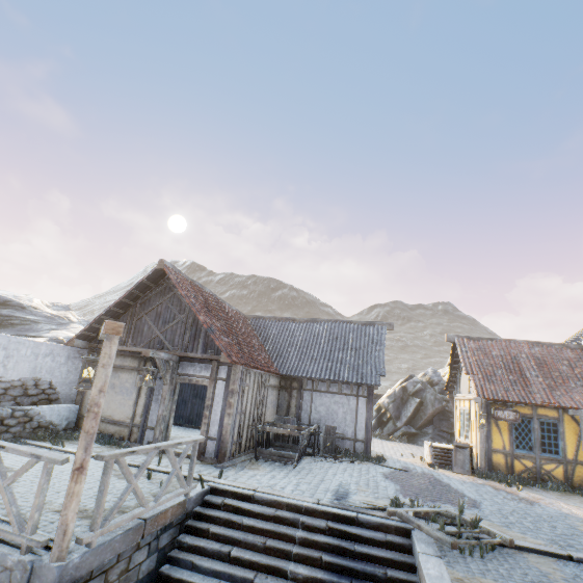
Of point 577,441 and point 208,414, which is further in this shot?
point 577,441

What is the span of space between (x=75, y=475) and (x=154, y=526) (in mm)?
2226

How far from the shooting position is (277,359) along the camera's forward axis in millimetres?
15214

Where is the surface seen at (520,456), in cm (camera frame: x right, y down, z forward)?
(869, 636, 1263)

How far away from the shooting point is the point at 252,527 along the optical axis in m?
6.54

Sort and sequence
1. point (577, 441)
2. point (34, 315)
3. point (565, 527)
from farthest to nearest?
point (34, 315) > point (577, 441) > point (565, 527)

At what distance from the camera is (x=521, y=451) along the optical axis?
12682 mm

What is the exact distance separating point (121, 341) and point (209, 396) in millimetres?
3823

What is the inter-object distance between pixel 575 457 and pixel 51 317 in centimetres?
3027

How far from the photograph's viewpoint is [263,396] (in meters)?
12.7

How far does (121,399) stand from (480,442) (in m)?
13.5

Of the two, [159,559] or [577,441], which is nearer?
[159,559]

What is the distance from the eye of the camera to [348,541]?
6265mm

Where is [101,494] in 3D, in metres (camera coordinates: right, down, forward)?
(-2.62, 2.80, 4.39)

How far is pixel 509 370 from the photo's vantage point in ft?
47.0

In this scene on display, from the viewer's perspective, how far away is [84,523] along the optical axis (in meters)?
4.91

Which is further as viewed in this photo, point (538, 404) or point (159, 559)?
point (538, 404)

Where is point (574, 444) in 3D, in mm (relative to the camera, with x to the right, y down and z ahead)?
(10510, 5756, 12417)

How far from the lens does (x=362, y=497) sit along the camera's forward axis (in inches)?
318

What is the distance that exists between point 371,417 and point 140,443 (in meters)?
8.96

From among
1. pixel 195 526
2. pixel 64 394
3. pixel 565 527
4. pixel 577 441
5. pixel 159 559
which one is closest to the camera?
pixel 159 559

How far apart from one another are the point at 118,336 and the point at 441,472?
1300 cm

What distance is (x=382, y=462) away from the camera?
12984mm
